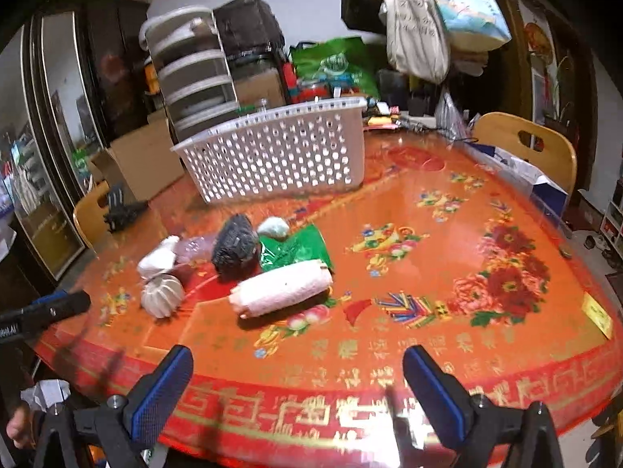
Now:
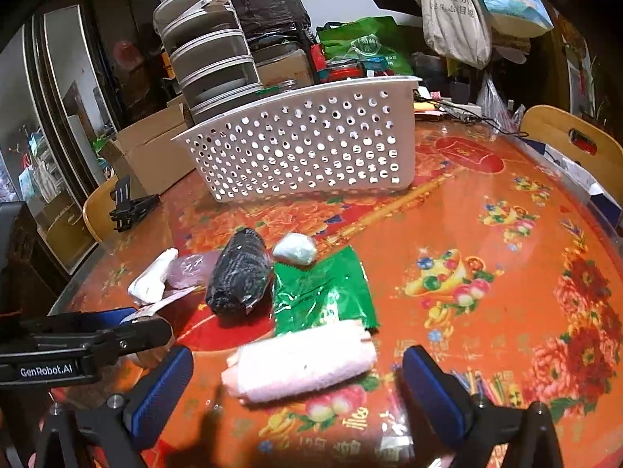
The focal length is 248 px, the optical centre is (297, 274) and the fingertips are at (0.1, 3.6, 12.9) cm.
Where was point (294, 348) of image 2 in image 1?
[280, 273]
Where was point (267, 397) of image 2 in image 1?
[261, 308]
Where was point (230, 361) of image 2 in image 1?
[234, 290]
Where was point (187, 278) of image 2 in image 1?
[190, 253]
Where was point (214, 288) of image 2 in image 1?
[219, 250]
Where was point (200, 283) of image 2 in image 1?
[201, 257]
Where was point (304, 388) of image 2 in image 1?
[286, 301]
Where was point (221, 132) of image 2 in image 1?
[214, 145]
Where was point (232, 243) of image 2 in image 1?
[229, 221]
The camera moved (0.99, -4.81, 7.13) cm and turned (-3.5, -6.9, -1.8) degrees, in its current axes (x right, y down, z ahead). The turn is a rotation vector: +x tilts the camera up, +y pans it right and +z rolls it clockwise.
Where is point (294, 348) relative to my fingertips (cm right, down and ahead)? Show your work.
In image 1: (280, 273)
Lens distortion: small
With the camera's turn undone = (280, 273) rotated by (3.5, 6.9, 1.8) degrees = (310, 258)
Shift in y = 258 - 348 = -90 px
Pixels from centre = 258 - 274 = -16 px
Depth = (focal length * move down - pixels from centre * move ahead) / shift = (248 * (-4.81) - (-16) * 7.13) / (-90) = (-1192.88 - (-114.08)) / (-90) = -1078.8 / (-90) = 12.0 cm
Right of the camera = (x - centre x) * depth / focal length = (294 - 297) * 12.0 / 248 = -0.1 cm
Down from the camera = (y - centre y) * depth / focal length = (348 - 274) * 12.0 / 248 = 3.6 cm
Offset = (right, down, depth) - fingertips = (-0.1, 3.6, 12.0) - (0.1, 3.6, 12.9) = (-0.2, 0.0, -0.9) cm
Between the fingers? yes
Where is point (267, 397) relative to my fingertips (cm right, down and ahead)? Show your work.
In image 1: (261, 308)
Lens distortion: too large to triangulate
Depth: about 11.5 cm
Right of the camera: about -1.6 cm
Down from the camera: about 6.3 cm
Offset = (right, down, depth) - fingertips = (-1.6, 6.3, 11.5) - (0.1, 3.6, 12.9) = (-1.7, 2.7, -1.4) cm
Between the fingers? no
